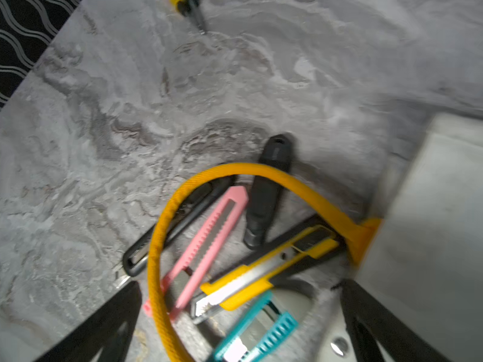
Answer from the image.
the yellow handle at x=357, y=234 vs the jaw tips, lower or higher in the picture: Higher.
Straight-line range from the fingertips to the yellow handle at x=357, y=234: 10 cm.
